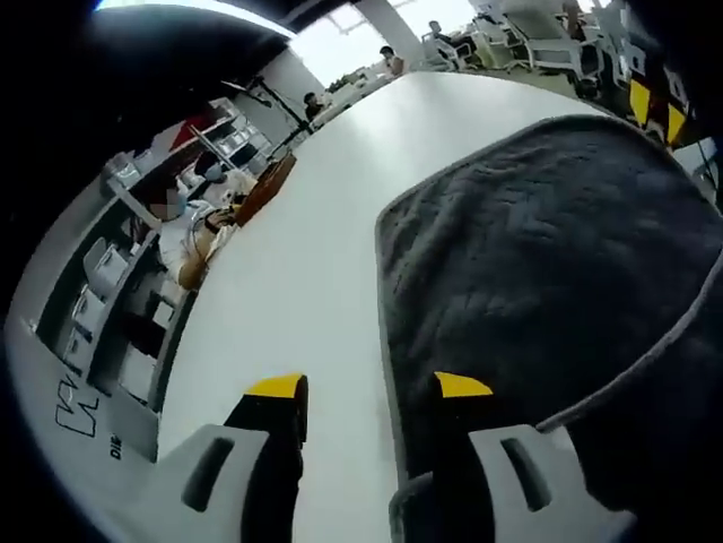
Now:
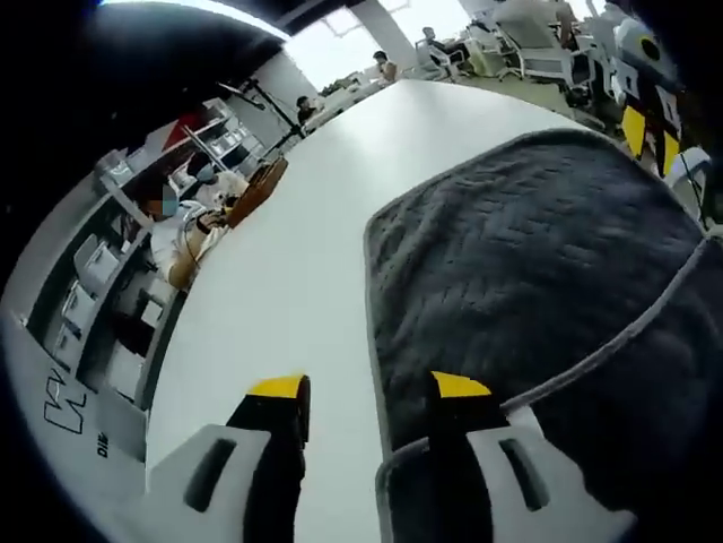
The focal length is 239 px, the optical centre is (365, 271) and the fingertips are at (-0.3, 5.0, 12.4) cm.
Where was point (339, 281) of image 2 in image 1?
[349, 280]
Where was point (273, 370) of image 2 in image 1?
[279, 371]
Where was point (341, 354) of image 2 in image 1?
[351, 358]
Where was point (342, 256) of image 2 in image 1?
[352, 253]
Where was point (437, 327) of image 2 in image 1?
[459, 333]
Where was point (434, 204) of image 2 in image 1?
[452, 194]
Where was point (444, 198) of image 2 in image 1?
[463, 188]
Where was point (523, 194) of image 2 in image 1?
[549, 182]
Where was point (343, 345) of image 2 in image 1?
[354, 349]
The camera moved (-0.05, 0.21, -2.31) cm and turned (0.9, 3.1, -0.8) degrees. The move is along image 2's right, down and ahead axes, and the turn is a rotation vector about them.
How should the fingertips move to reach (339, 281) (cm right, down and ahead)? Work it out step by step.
In image 1: (349, 280)
Lens distortion: small
Corrected for the turn = (349, 280) rotated by (-0.9, -3.1, 0.8) degrees = (336, 284)
Disparity in x = 336 − 339 = -3 px, too small to triangulate
Estimated depth ≈ 26.5 cm
Right of the camera = (x − centre x) × depth ÷ focal length = (339 − 365) × 26.5 ÷ 239 = -2.9 cm
Down from the camera = (y − centre y) × depth ÷ focal length = (281 − 271) × 26.5 ÷ 239 = 1.1 cm
From the fingertips = (right, down, depth) − fingertips = (-2.9, 1.1, 26.5) − (-0.3, 5.0, 12.4) = (-2.6, -3.9, 14.1) cm
Would the fingertips close on that exact spot? no
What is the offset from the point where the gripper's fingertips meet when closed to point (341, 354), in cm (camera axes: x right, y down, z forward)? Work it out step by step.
In image 1: (351, 358)
Lens distortion: too large to triangulate
Estimated depth ≈ 20.2 cm
Right of the camera ≈ -2.1 cm
Down from the camera ≈ 7.3 cm
From the fingertips = (right, down, depth) − fingertips = (-2.1, 7.3, 20.2) − (-0.3, 5.0, 12.4) = (-1.8, 2.3, 7.8) cm
Would the fingertips close on that exact spot? no
